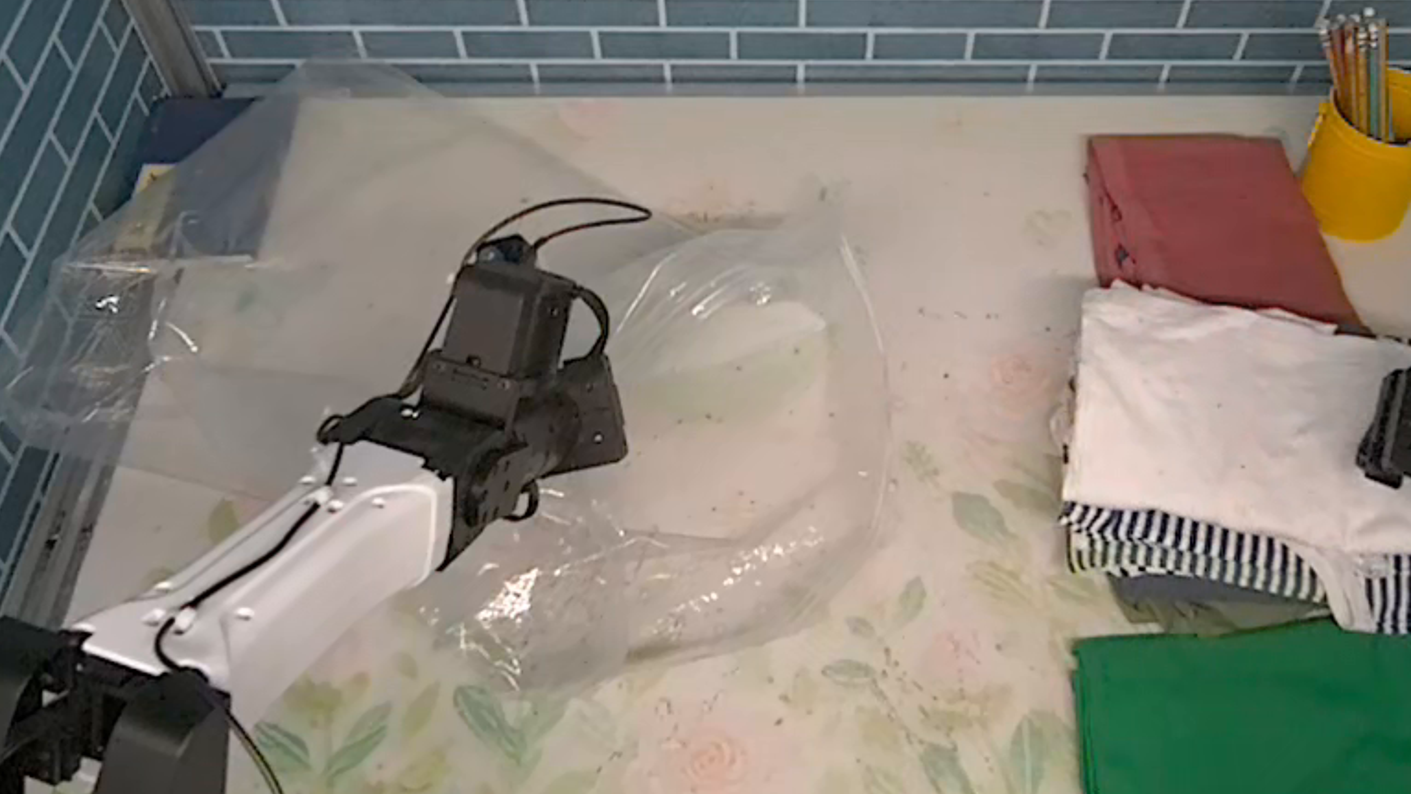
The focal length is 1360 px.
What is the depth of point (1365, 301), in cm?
108.6
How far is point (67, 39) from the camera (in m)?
1.054
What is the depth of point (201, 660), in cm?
46.9
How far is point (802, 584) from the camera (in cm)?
92.4
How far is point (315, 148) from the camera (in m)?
1.183
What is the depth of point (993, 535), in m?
0.958
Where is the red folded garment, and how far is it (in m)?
(1231, 218), 1.131 m
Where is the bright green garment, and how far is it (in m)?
(1251, 774), 0.849 m
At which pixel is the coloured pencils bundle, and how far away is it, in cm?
(1356, 43), 104.3 cm
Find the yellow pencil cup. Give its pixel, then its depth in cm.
(1362, 192), 112.7 cm
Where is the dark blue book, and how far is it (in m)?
(210, 168), 1.153 m
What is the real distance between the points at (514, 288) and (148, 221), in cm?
57.8
